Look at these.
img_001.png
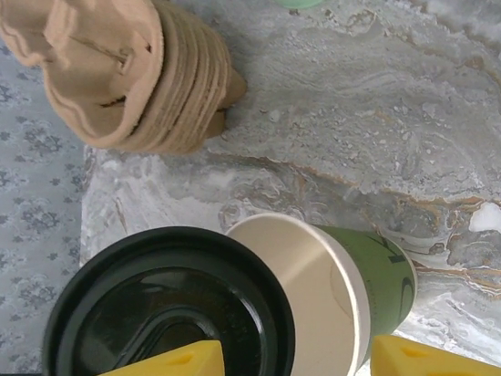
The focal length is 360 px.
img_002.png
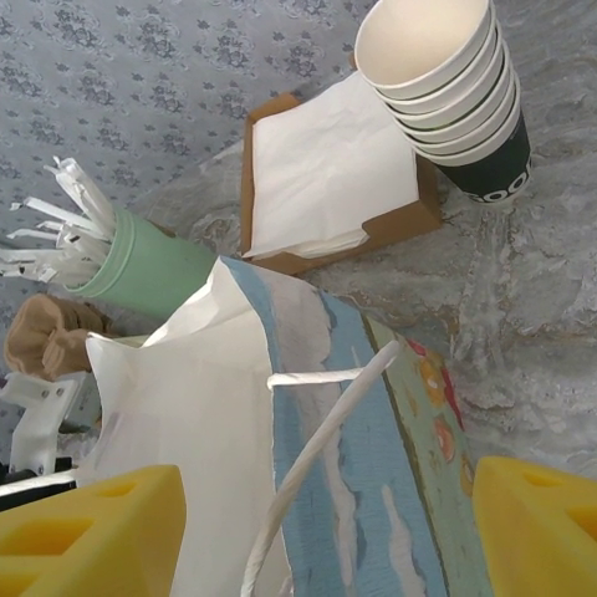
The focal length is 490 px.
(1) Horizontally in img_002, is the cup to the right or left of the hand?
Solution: Right
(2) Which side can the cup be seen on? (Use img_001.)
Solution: Right
